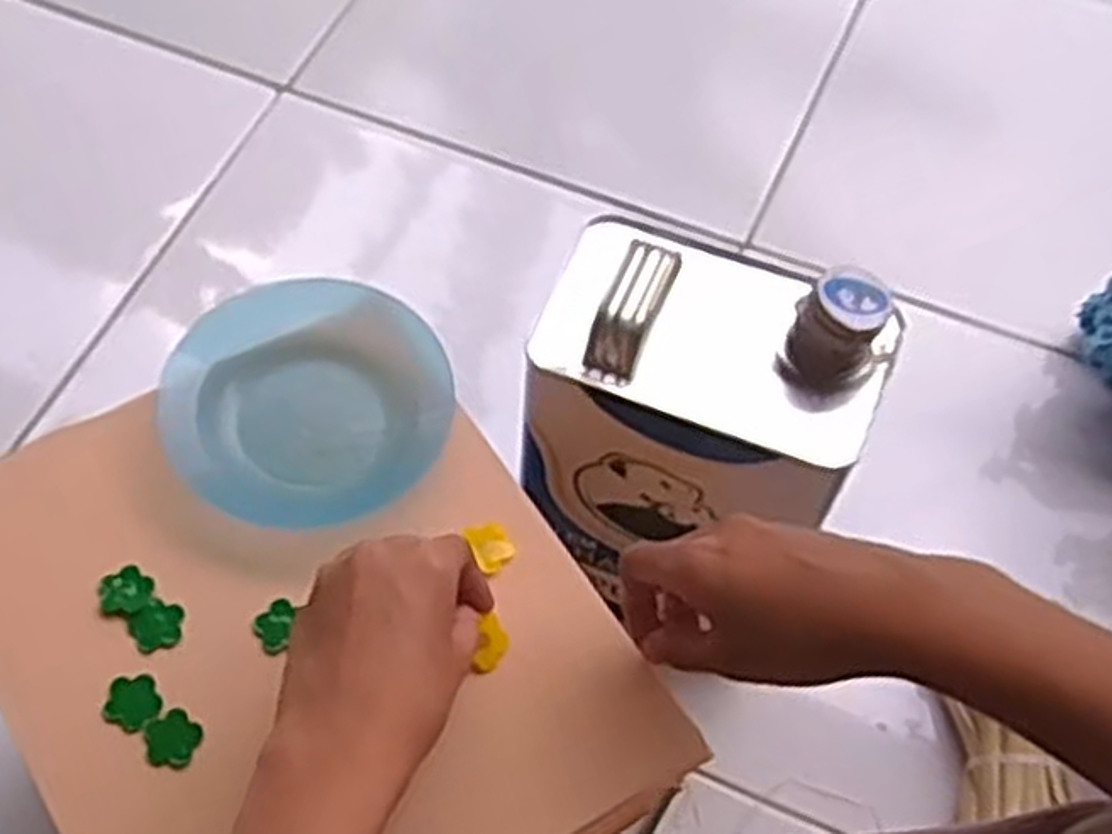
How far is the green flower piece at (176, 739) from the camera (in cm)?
50.5
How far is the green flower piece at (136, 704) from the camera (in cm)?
51.1
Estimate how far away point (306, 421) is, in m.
0.551
